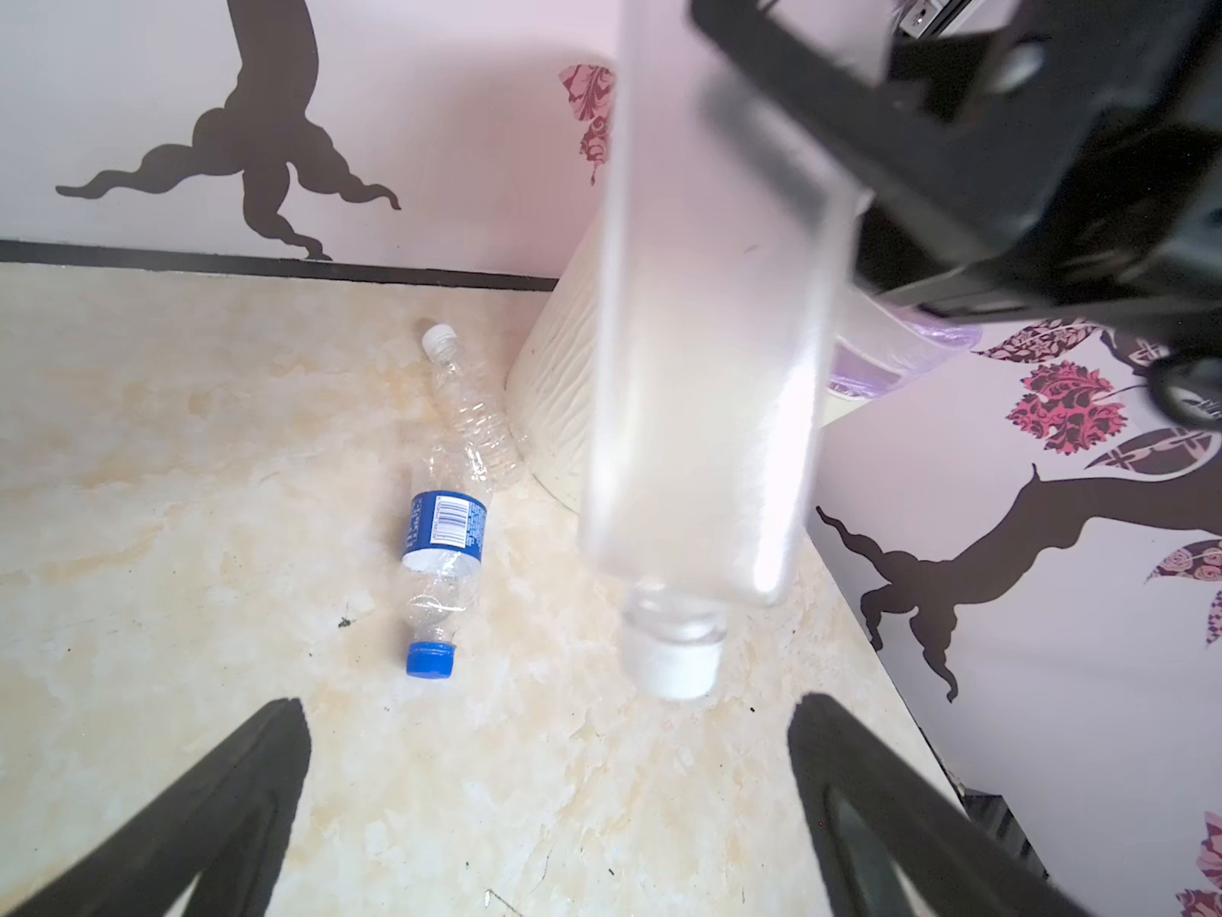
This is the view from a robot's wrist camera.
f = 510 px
In this photo, of the white cap @ (671, 670) and the blue-capped bottle @ (442, 539), the more distant one is the blue-capped bottle.
Measured along its longest side, the blue-capped bottle @ (442, 539) is about 19 centimetres.
The estimated width of the blue-capped bottle @ (442, 539) is 5 centimetres.
Taking depth into account, the white cap @ (671, 670) and the blue cap @ (432, 657) are 23 centimetres apart.
